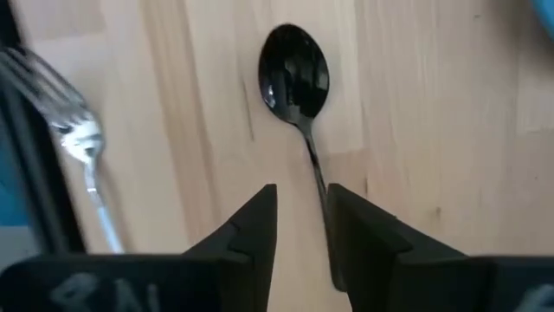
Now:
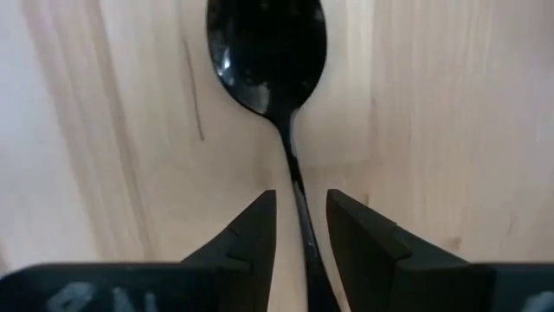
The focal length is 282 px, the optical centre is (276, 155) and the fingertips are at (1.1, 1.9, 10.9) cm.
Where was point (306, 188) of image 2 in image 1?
[322, 172]
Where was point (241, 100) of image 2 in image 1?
[277, 114]
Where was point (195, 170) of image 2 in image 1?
[248, 161]
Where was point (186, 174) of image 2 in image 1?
[243, 165]
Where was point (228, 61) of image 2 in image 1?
[271, 91]
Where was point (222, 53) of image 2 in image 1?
[267, 87]
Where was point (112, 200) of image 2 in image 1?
[196, 186]
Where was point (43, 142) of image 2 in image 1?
[155, 145]
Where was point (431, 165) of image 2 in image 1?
[410, 152]
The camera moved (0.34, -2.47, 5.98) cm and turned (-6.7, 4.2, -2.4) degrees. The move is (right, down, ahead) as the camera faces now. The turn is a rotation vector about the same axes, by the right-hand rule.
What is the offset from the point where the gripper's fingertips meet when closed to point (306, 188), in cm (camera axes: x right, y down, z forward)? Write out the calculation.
Same point in image 1: (322, 172)
Lens distortion: small
Corrected for the turn = (322, 172) rotated by (6.7, -4.2, 2.4) degrees = (301, 140)
Parallax in y = 140 - 188 = -48 px
Pixels from centre = 140 - 155 = -15 px
Depth = (focal length · move down - pixels from centre · move ahead) / parallax = (282 · (-2.47) - (-15) · 5.98) / (-48) = (-696.54 - (-89.7)) / (-48) = -606.84 / (-48) = 12.6 cm
Right of the camera = (x - centre x) · depth / focal length = (306 - 276) · 12.6 / 282 = 1.3 cm
Down from the camera = (y - centre y) · depth / focal length = (188 - 155) · 12.6 / 282 = 1.5 cm
From the fingertips = (right, down, depth) - fingertips = (1.3, 1.5, 12.6) - (1.1, 1.9, 10.9) = (0.2, -0.4, 1.7) cm
If I closed now, would that point be between the fingertips? no
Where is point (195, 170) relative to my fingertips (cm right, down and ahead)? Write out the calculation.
Same point in image 1: (248, 161)
Lens distortion: small
Corrected for the turn = (248, 161) rotated by (6.7, -4.2, 2.4) degrees = (227, 126)
Parallax in y = 126 - 170 = -44 px
Pixels from centre = 126 - 155 = -29 px
Depth = (focal length · move down - pixels from centre · move ahead) / parallax = (282 · (-2.47) - (-29) · 5.98) / (-44) = (-696.54 - (-173.42)) / (-44) = -523.12 / (-44) = 11.9 cm
Right of the camera = (x - centre x) · depth / focal length = (195 - 276) · 11.9 / 282 = -3.4 cm
Down from the camera = (y - centre y) · depth / focal length = (170 - 155) · 11.9 / 282 = 0.6 cm
From the fingertips = (right, down, depth) - fingertips = (-3.4, 0.6, 11.9) - (1.1, 1.9, 10.9) = (-4.5, -1.3, 1.0) cm
If I closed now, would that point be between the fingertips? maybe
